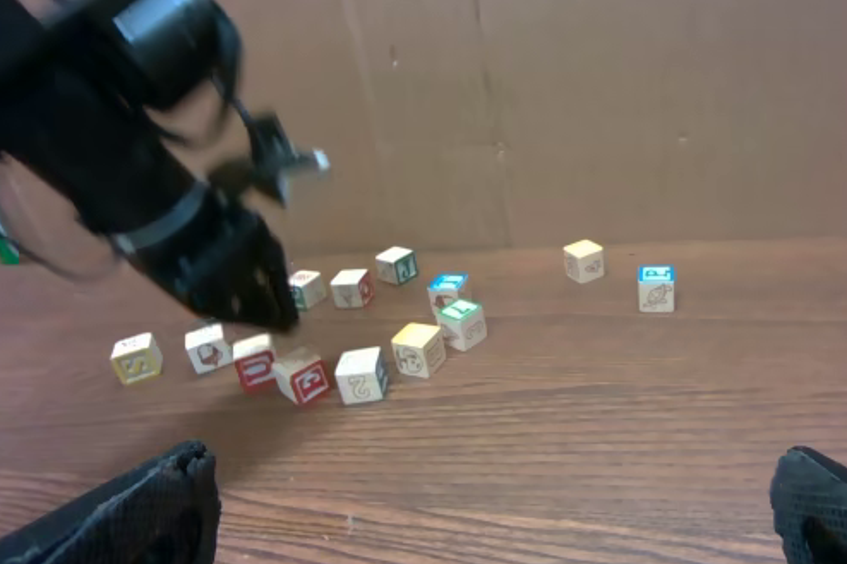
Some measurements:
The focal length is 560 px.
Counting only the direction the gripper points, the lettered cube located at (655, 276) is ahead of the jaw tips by 359 millimetres.
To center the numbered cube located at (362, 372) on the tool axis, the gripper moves 109 millimetres to the left and 169 millimetres down.
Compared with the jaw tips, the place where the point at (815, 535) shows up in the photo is lower.
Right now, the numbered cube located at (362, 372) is 335 millimetres from the gripper tips.
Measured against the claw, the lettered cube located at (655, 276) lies right.
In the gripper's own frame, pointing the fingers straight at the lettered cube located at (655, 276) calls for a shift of 124 millimetres to the right and 132 millimetres down.
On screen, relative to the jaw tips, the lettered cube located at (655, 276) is higher.
